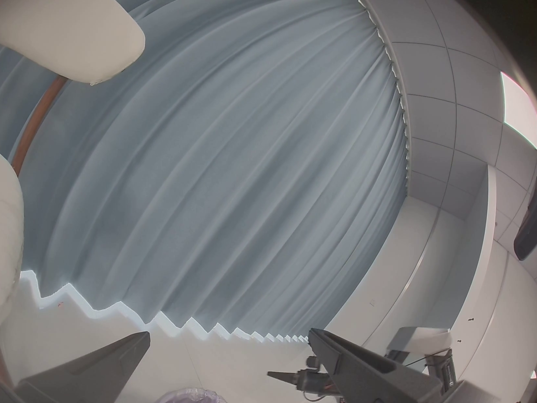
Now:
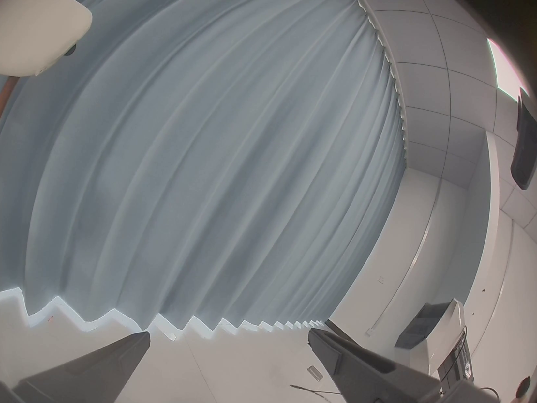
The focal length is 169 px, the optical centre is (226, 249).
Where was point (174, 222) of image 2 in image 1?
[188, 230]
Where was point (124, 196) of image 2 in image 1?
[148, 203]
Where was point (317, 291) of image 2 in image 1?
[309, 307]
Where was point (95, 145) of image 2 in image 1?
[127, 153]
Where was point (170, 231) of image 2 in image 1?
[183, 237]
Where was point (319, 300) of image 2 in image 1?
[310, 316]
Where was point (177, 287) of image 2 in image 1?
[181, 289]
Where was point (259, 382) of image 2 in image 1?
[247, 385]
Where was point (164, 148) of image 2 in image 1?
[188, 165]
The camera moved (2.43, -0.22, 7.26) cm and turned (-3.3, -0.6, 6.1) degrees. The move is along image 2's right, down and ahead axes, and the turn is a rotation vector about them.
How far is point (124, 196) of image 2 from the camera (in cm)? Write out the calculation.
Same point in image 1: (148, 203)
Lens distortion: too large to triangulate
Depth by eye: about 38.4 cm
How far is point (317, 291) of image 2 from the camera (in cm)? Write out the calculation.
Same point in image 1: (309, 307)
Lens distortion: too large to triangulate
Depth by eye: about 136.2 cm
